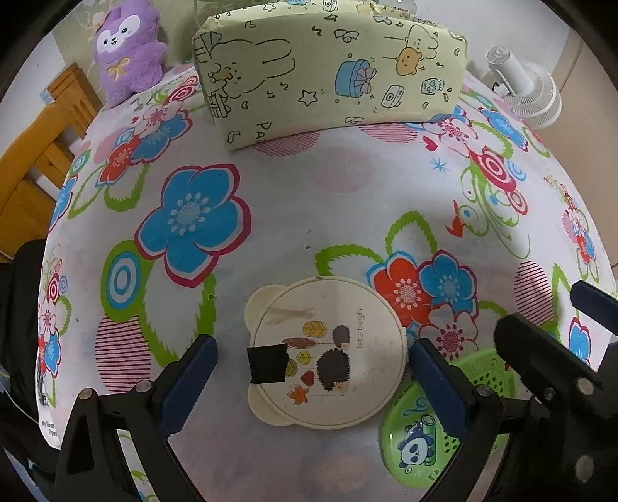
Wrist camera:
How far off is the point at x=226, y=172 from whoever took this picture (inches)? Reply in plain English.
The camera is separated from the point at x=226, y=172 by 5.9 inches.
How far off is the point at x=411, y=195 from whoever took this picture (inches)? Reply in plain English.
The camera is separated from the point at x=411, y=195 by 5.6 inches.
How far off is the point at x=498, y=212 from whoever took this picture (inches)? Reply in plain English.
The camera is separated from the point at x=498, y=212 by 5.5 inches.
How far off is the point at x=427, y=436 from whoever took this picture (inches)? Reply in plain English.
The camera is separated from the point at x=427, y=436 by 3.4 inches.
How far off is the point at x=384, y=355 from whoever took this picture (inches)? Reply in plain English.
The camera is separated from the point at x=384, y=355 by 4.0 inches.
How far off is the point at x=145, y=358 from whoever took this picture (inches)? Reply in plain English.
The camera is separated from the point at x=145, y=358 by 4.2 inches.
